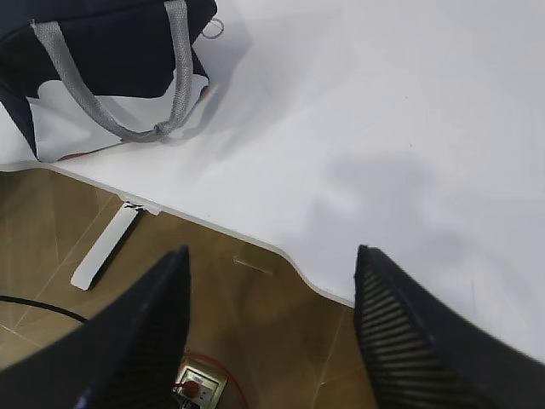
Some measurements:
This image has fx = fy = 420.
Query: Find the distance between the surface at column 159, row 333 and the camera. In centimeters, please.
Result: 9.2 cm
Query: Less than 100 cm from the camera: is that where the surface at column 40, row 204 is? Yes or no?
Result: no
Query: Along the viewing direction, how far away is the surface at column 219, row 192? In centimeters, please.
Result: 46.6 cm
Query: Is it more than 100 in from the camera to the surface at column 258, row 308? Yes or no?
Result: no
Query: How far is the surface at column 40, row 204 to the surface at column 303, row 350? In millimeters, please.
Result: 1051 mm
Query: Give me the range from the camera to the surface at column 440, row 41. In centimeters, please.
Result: 57.0 cm
